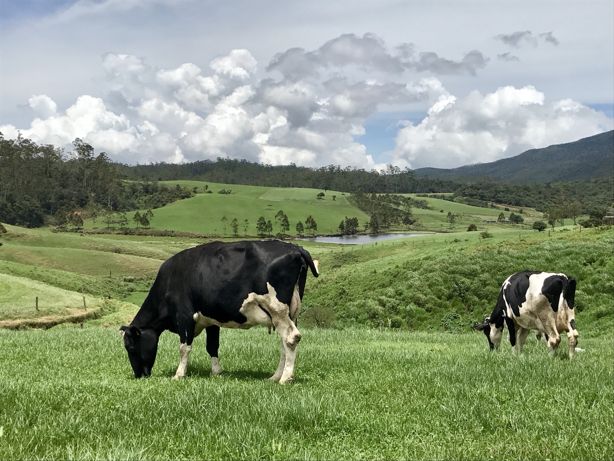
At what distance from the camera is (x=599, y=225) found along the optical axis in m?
45.4

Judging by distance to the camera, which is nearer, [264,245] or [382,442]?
[382,442]

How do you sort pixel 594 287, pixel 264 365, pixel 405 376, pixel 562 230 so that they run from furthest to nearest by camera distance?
pixel 562 230 → pixel 594 287 → pixel 264 365 → pixel 405 376

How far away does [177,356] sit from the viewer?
11.2 meters

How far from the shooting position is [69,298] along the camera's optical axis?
135 feet

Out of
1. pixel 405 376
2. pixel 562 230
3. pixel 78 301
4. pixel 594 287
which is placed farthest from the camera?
pixel 562 230

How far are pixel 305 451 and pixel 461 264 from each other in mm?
34304

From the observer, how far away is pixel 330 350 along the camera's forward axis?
1195 centimetres

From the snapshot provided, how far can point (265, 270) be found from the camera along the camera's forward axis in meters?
8.30

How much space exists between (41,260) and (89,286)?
2071cm

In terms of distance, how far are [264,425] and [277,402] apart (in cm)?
70

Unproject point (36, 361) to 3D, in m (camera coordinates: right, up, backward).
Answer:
(-5.80, -2.81, -9.89)

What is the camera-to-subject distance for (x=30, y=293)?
1576 inches

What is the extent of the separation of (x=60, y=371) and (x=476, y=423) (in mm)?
7556

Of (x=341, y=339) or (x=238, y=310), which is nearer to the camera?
(x=238, y=310)

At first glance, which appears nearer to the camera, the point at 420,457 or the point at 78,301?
the point at 420,457

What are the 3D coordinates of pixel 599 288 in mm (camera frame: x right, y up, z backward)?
(17345, -3439, -27344)

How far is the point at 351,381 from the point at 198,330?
10.9 feet

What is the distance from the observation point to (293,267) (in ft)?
27.3

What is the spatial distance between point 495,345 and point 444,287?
817 inches

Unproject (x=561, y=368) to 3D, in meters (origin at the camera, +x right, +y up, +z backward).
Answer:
(5.06, -2.75, -9.19)

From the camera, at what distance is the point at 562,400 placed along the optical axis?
263 inches

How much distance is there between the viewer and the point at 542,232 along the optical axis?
52.9 meters
